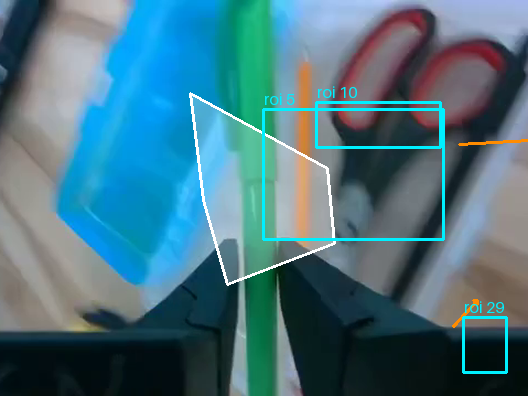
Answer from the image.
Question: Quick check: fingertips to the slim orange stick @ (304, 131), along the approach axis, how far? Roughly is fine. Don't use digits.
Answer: Four inches.

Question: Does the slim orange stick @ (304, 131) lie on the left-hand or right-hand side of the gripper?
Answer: Right.

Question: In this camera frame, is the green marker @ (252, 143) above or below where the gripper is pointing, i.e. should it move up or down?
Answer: Up.

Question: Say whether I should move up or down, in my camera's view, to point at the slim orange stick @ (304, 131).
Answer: Up.

